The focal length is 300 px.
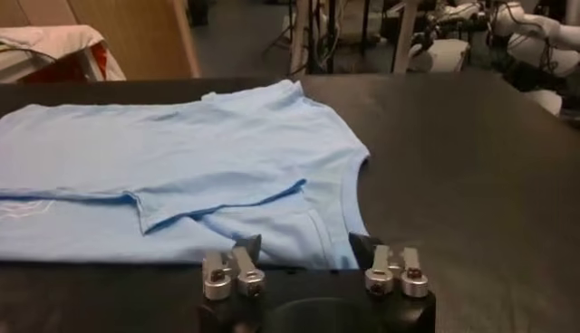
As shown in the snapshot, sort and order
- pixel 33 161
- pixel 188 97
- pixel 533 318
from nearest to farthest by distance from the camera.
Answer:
pixel 533 318 → pixel 33 161 → pixel 188 97

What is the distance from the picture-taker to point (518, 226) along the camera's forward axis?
276 millimetres

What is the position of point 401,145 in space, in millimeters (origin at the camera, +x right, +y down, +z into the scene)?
(143, -34, 388)

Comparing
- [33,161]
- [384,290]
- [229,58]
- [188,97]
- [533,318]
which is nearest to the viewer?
[384,290]

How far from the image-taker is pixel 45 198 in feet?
1.083

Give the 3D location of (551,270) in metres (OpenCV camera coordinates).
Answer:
(0.211, 0.080, 0.240)

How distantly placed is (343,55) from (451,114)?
9.734 feet

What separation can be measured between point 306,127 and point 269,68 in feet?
9.203

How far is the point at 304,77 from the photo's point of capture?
0.578 metres

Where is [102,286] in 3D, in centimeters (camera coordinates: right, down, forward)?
(-15.9, 9.6, 24.8)

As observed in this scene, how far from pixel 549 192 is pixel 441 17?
172.5 centimetres

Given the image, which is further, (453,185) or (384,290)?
(453,185)

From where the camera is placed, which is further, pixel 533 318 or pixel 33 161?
pixel 33 161

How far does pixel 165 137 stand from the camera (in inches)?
16.92

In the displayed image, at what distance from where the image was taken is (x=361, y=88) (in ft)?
1.731

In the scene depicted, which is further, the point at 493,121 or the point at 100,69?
the point at 100,69

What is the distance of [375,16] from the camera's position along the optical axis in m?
3.875

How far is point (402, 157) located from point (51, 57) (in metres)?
1.088

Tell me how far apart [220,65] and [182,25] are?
176.9 cm

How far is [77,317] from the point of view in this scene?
229mm

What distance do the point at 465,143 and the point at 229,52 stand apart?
11.596ft

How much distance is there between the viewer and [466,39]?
9.064 feet

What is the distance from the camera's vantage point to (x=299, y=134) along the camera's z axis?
41.5 cm
